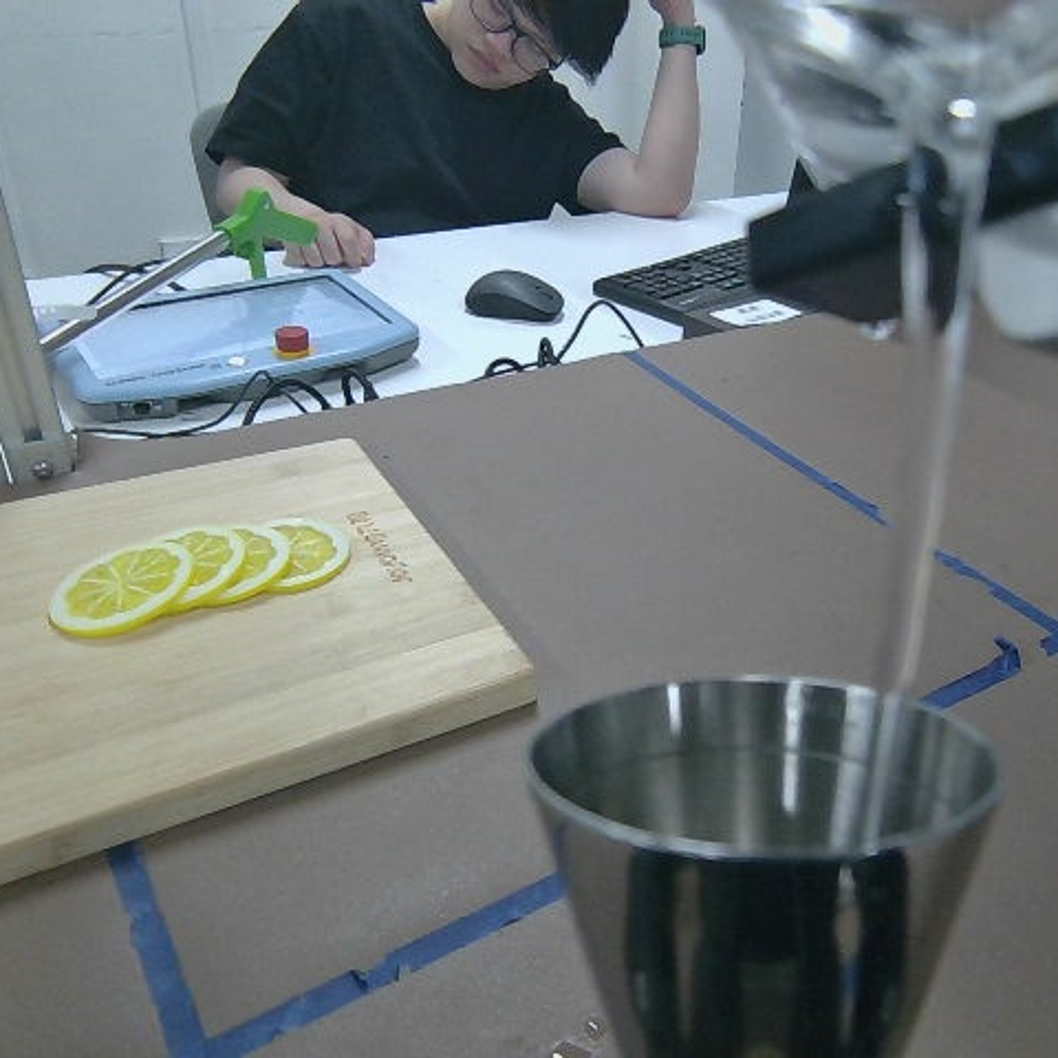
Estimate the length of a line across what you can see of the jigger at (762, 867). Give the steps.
True size ≈ 4.5 cm
Endpoints: (556, 867), (975, 867)
Size in pixels = 975 - 556 = 419 px
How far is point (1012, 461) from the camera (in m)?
0.643
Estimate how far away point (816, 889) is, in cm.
9.6
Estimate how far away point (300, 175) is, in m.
1.405
